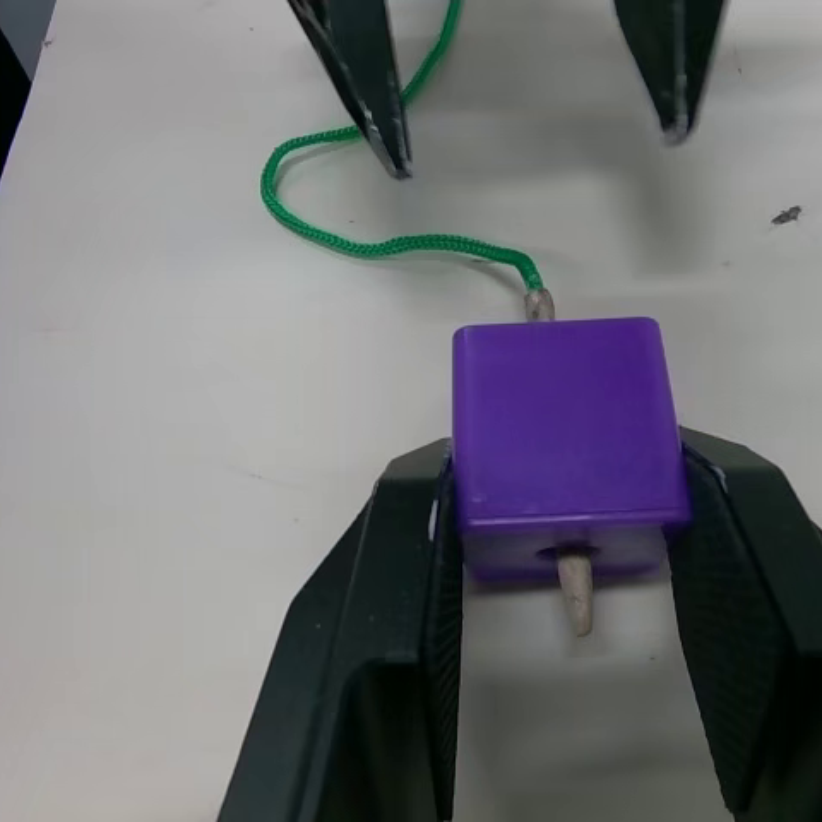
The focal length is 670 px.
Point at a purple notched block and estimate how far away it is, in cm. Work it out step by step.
Location: (565, 423)
Edges: (455, 455), (679, 443)
Span in pixels = sqrt((679 - 455)**2 + (455 - 443)**2) = 224 px
Actual span ~ 2.8 cm
Depth = focal length * actual span / span in pixels = 670 * 2.8 / 224 = 8.4 cm
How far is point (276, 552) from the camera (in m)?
0.107
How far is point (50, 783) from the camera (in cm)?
9.3
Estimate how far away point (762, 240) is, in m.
0.138
